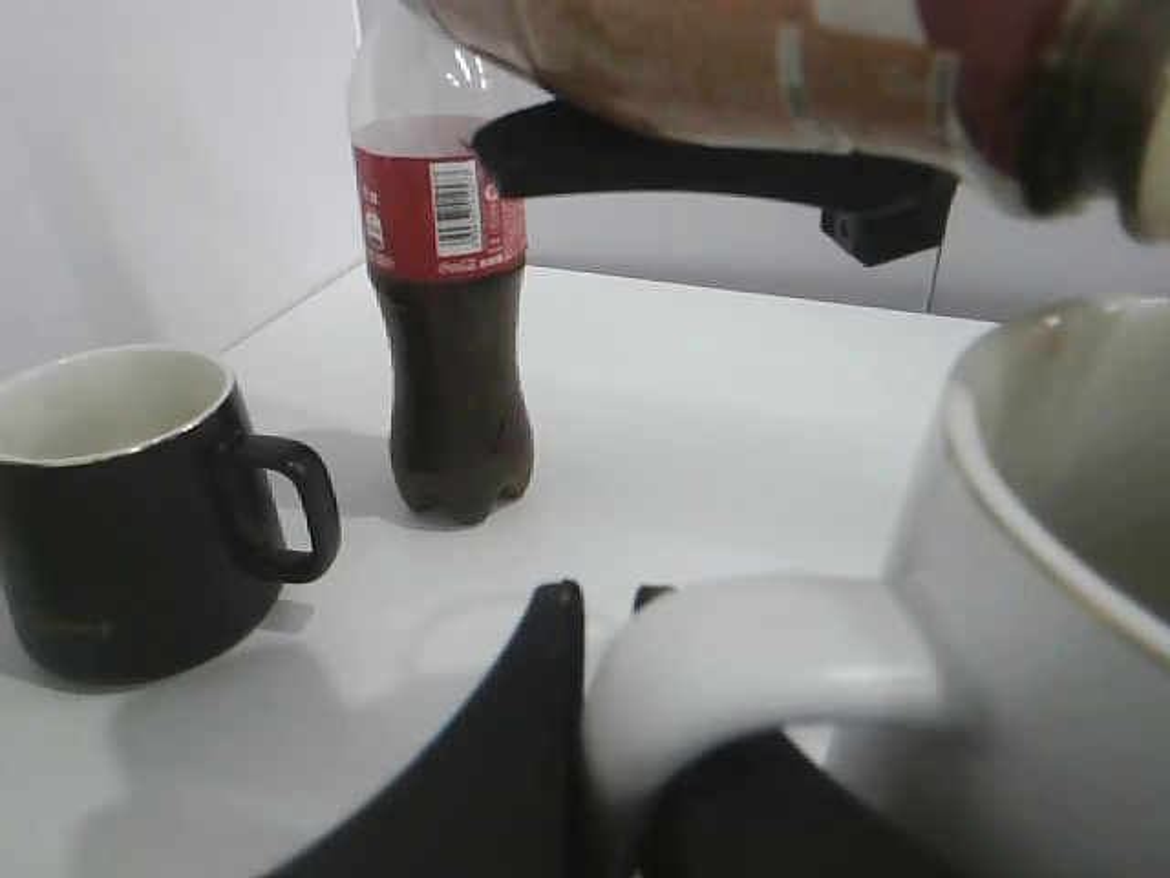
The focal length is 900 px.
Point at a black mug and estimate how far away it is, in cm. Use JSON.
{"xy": [136, 513], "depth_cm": 28.4}
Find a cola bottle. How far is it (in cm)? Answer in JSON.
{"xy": [437, 330], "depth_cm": 34.7}
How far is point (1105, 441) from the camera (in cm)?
11.3
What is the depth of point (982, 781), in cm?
7.9
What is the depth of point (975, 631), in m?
0.076
